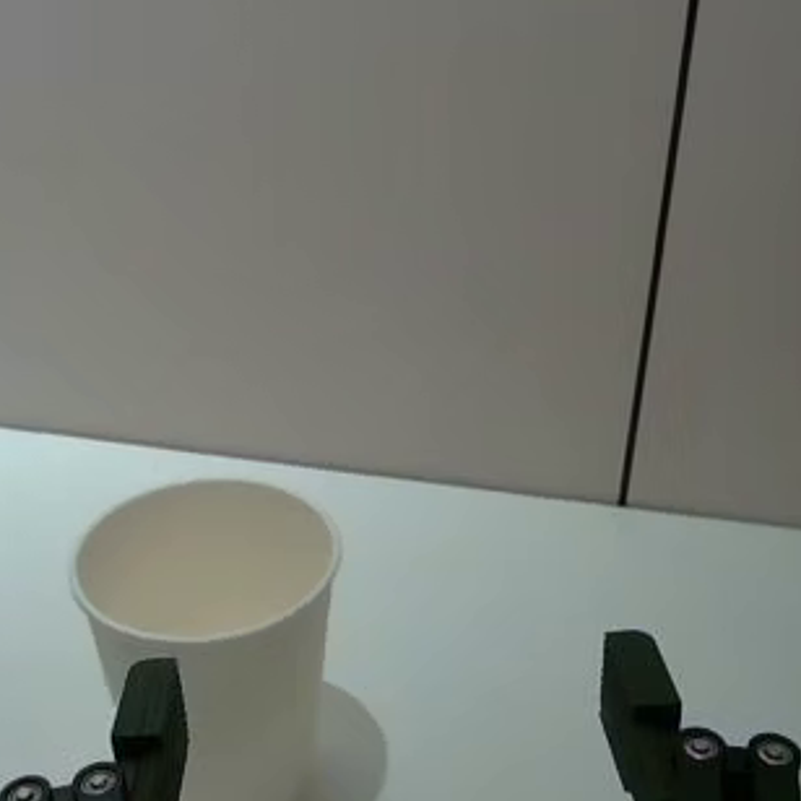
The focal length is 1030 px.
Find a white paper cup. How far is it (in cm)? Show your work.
Location: (209, 576)
Opposite edges: (97, 649), (322, 678)
Apparent span = √((322 − 97)² + (678 − 649)²) = 227 px
True span ≈ 8.1 cm
Distance from the camera = focal length × true span ÷ apparent span = 1030 × 8.1 ÷ 227 = 36.8 cm
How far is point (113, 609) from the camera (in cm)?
35.9
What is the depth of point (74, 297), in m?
0.586
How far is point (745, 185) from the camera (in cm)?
46.6
